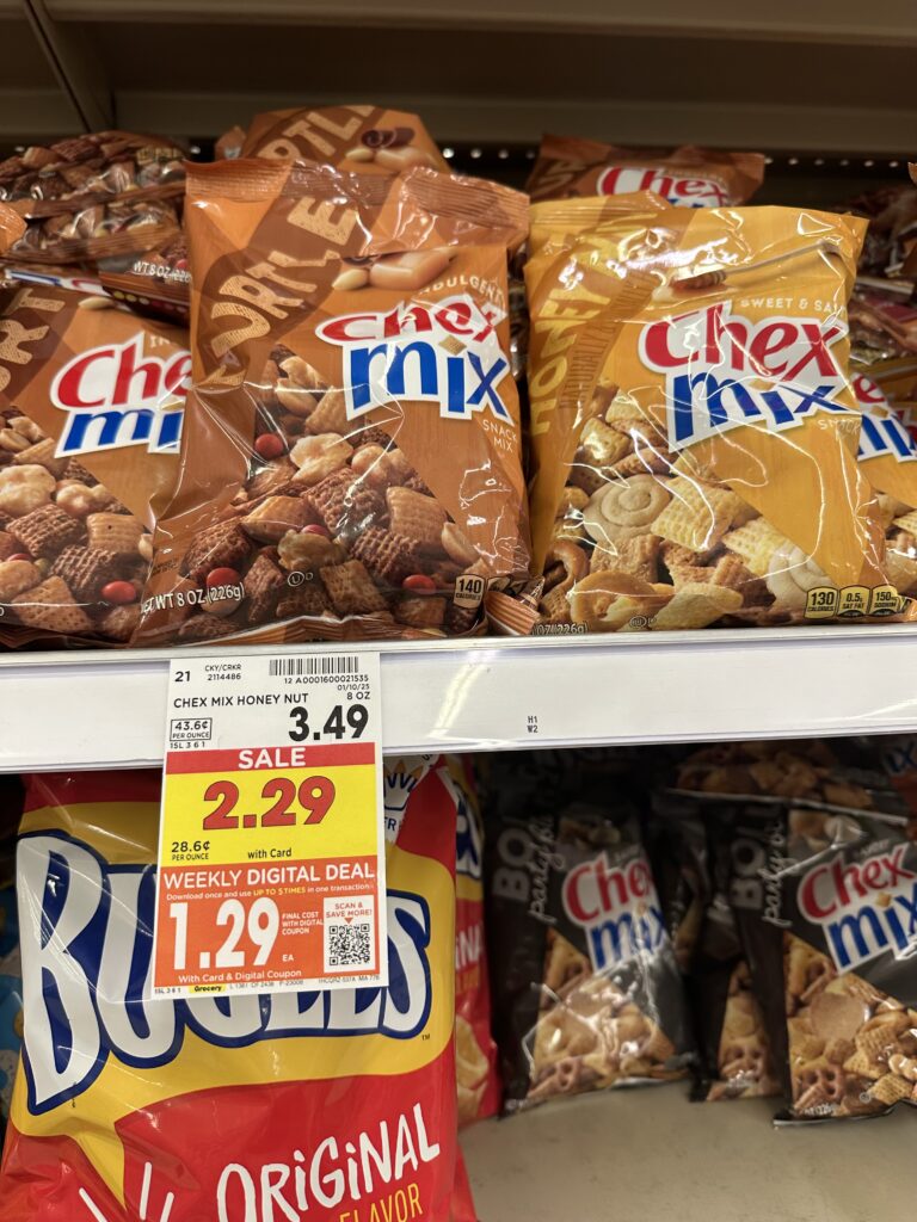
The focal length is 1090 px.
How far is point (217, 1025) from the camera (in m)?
0.489
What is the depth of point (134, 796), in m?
0.509
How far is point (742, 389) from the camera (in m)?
0.511
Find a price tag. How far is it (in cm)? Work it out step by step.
Location: (270, 827)
Endpoints: (260, 991), (285, 654)
Apparent size = √((285 − 260)² + (991 − 654)²) = 338 px
True size ≈ 12.6 cm
Depth = focal length × true size / apparent size = 1090 × 12.6 / 338 = 40.6 cm
